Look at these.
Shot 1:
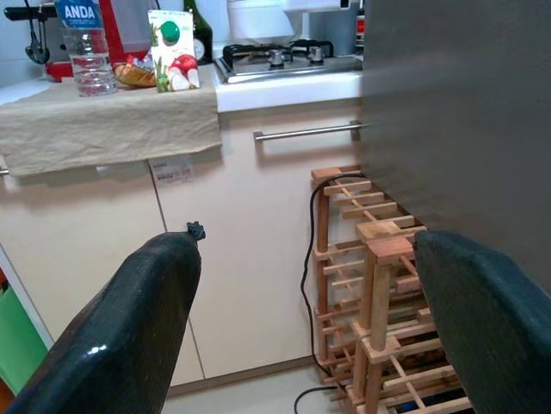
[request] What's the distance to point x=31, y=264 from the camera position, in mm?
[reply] 637
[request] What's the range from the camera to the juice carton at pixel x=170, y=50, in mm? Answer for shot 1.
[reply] 537
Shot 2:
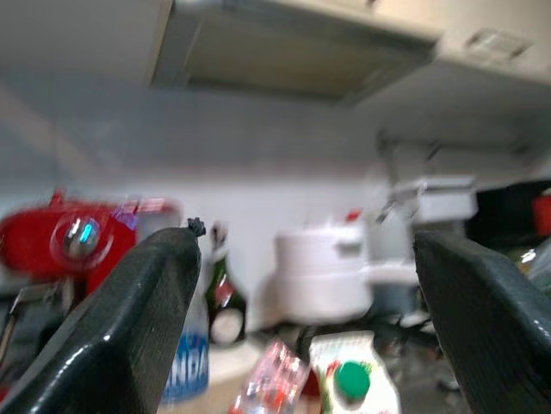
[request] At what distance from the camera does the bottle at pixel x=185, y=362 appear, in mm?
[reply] 247
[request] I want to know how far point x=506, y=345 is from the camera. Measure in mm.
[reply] 61
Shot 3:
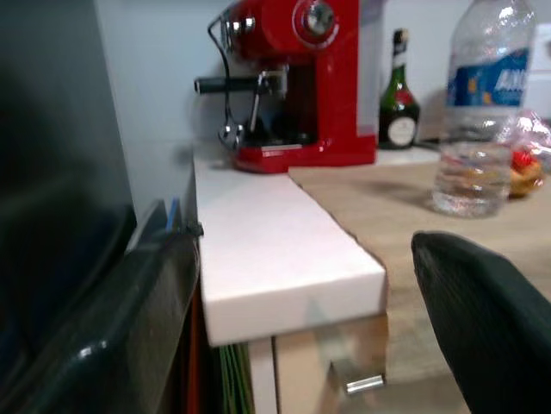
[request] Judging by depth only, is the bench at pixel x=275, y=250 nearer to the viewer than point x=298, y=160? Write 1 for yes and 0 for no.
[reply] 1
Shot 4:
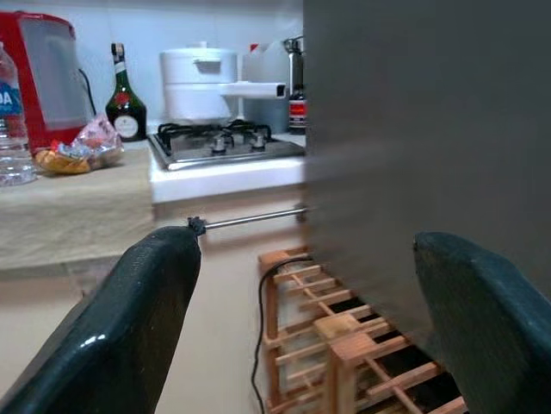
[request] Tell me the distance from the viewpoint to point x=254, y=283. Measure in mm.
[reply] 651
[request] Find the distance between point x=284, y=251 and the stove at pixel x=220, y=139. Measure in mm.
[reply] 230
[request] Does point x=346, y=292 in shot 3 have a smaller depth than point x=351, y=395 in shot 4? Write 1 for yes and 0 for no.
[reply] 1
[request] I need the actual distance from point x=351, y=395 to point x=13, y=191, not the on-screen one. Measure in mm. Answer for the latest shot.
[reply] 505
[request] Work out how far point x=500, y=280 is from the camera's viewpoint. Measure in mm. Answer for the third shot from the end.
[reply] 66
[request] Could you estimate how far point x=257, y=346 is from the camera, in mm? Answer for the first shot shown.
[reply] 858
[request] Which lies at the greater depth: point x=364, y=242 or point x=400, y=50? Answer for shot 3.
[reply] point x=400, y=50
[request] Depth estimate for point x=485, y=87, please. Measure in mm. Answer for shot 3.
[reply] 283
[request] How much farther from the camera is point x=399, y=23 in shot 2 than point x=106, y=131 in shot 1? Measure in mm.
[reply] 118
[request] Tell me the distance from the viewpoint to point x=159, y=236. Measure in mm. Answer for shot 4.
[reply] 84
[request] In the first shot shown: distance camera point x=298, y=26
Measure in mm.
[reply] 840
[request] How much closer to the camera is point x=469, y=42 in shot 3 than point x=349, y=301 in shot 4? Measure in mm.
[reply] 239
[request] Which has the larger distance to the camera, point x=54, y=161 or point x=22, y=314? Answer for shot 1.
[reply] point x=22, y=314
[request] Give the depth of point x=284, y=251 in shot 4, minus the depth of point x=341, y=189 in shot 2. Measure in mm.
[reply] -266
